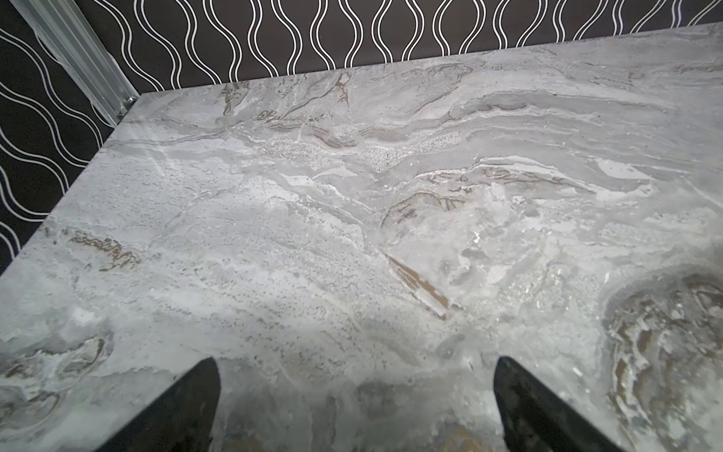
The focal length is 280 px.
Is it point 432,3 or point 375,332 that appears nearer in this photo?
point 375,332

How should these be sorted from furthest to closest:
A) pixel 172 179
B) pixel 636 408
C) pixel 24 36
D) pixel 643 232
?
pixel 24 36 → pixel 172 179 → pixel 643 232 → pixel 636 408

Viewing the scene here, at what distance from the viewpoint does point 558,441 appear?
0.068 metres

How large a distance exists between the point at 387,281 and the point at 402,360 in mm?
44

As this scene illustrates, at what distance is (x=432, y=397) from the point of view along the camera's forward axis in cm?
14.1

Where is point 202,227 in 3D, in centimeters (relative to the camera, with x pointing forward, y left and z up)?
(21.7, 12.2, -0.1)

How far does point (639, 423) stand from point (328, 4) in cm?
44.2

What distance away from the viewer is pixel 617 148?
23.6 centimetres

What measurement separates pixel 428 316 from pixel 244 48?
15.68 inches

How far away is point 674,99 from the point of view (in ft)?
0.888

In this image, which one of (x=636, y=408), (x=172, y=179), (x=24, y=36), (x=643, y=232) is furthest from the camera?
(x=24, y=36)

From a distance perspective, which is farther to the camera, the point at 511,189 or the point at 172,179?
the point at 172,179

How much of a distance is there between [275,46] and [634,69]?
0.429 m

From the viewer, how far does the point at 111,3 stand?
1.086 ft

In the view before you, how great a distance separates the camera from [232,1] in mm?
341

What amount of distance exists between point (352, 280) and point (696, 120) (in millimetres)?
332

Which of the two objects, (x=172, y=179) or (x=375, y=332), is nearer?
(x=375, y=332)

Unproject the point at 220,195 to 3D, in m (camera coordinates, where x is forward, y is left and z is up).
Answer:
(0.237, 0.119, 0.024)

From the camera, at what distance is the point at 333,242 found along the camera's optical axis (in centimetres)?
20.0

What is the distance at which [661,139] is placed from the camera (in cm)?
24.0

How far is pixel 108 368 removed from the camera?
0.523 ft

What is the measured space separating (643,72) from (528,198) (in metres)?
0.244

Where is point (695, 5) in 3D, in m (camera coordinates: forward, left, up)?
(0.381, -0.456, 0.281)
